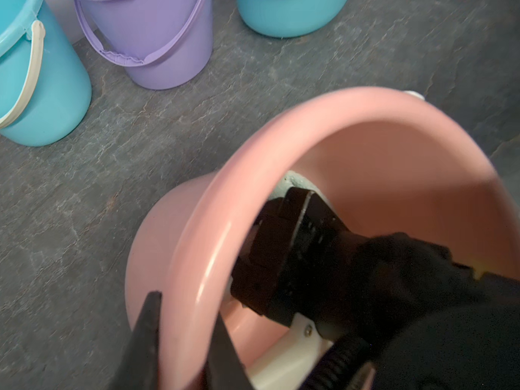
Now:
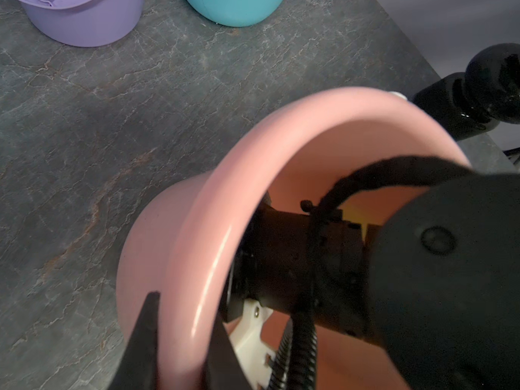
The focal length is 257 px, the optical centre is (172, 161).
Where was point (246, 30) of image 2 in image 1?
[315, 35]
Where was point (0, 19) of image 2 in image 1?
[113, 84]
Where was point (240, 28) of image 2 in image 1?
[307, 35]
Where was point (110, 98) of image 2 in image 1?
[192, 122]
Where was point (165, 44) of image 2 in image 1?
[235, 68]
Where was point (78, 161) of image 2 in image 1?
[171, 174]
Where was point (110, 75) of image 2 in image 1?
[191, 104]
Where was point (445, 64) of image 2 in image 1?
out of view
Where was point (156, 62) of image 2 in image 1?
[229, 85]
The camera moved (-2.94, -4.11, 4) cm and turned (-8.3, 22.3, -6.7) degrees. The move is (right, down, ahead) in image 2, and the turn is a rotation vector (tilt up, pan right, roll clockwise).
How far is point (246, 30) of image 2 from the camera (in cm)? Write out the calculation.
Match in image 1: (315, 35)
Lens distortion: small, but non-square pixels can throw off triangulation
Estimated depth ≈ 39.4 cm
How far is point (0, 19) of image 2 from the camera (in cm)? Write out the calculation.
Match in image 1: (113, 84)
Lens distortion: small, but non-square pixels can throw off triangulation
Estimated depth ≈ 32.9 cm
